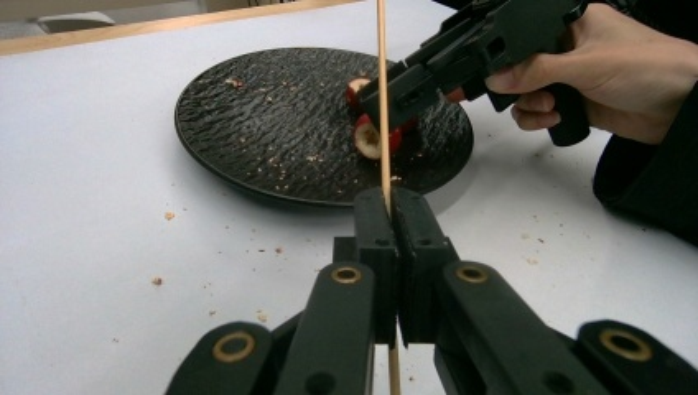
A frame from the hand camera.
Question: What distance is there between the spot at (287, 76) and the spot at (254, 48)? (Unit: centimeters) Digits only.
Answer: 9.4

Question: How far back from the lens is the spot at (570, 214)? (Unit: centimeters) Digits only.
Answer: 23.6

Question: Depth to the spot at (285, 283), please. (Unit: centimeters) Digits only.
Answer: 17.5

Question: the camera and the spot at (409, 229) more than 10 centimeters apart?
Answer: No.

